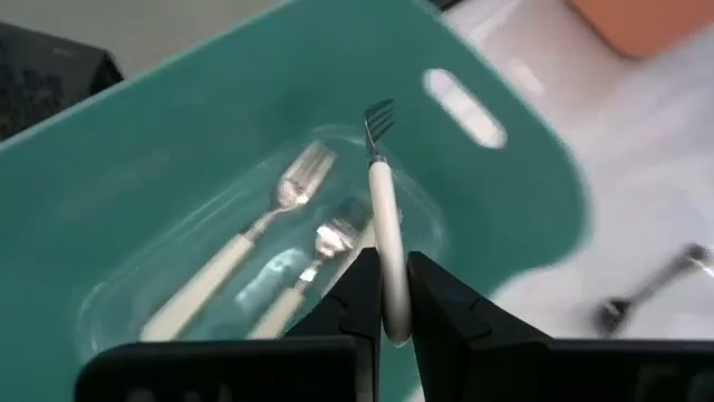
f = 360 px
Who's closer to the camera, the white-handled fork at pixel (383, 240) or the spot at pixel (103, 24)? the white-handled fork at pixel (383, 240)
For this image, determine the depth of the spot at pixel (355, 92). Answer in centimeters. approx. 26.4 cm
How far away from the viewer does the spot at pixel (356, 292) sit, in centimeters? approx. 7.7 cm
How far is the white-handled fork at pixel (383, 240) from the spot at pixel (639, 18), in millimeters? approx. 429 mm
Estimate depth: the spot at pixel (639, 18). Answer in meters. approx. 0.362 m
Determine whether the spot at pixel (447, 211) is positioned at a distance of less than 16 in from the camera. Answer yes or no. yes
